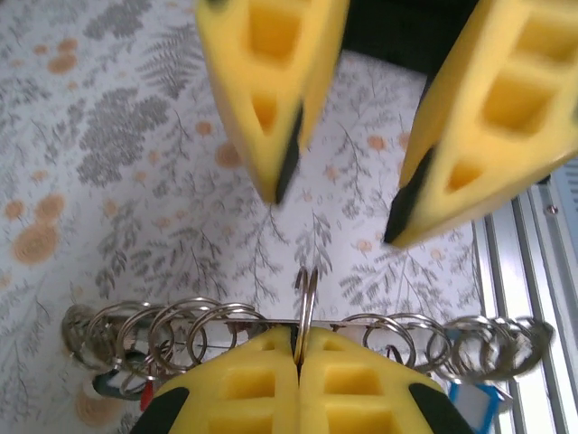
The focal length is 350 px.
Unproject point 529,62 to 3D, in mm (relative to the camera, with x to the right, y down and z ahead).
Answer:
(41, -27, 60)

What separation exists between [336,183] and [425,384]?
0.318m

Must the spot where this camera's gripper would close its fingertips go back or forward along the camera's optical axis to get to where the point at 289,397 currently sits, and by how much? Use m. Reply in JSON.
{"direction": "back", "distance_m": 0.034}

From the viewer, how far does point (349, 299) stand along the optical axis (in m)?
0.313

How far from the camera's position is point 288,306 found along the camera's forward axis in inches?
12.29

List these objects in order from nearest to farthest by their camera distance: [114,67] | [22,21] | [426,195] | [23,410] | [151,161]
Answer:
[426,195]
[23,410]
[151,161]
[114,67]
[22,21]

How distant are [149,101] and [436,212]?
0.460m

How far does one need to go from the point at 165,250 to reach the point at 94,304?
3.09 inches

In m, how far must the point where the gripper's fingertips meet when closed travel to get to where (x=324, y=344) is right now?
0.015

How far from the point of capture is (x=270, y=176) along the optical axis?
6.4cm

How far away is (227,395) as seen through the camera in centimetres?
6.9

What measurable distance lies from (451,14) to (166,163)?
0.349 meters

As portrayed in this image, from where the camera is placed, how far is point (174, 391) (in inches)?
2.43

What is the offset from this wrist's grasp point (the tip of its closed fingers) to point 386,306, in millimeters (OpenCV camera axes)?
(81, 44, 215)

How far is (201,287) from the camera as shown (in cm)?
32.4

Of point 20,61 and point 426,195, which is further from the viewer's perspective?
point 20,61

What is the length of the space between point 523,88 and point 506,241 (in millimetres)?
322

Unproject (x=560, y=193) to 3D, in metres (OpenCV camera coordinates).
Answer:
(0.274, -0.024, 0.356)

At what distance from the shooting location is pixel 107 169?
395mm

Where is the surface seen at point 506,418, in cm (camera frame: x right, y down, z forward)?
(16.3, 15.2, 26.5)

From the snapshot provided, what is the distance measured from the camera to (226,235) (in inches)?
13.72

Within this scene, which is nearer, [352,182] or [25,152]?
[352,182]

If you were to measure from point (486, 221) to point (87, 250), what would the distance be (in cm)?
39.7

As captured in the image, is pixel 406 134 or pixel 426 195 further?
pixel 406 134

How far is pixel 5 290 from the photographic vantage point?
1.081 feet

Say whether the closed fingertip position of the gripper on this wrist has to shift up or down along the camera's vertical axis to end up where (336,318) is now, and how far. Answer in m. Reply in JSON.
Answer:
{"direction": "down", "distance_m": 0.053}

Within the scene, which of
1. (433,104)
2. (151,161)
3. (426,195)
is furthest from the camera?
(151,161)
